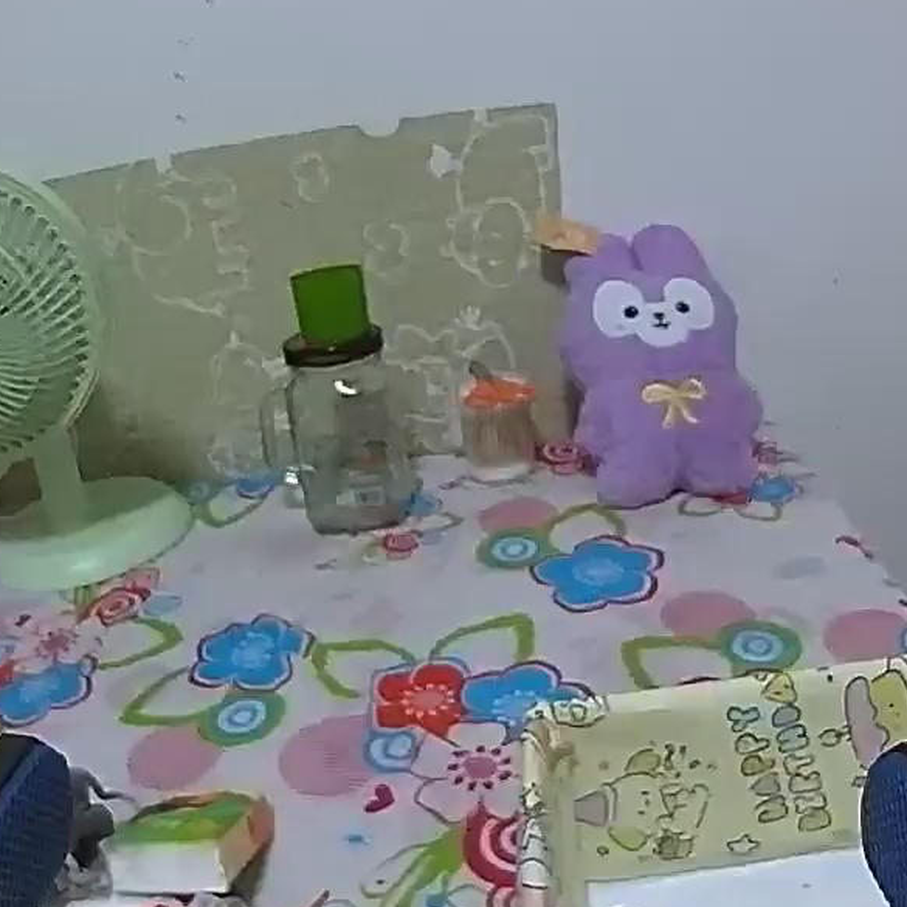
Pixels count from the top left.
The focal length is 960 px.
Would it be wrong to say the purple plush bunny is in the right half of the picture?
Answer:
No.
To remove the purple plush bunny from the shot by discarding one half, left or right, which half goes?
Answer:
Right.
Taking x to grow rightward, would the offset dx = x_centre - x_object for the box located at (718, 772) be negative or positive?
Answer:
Negative.
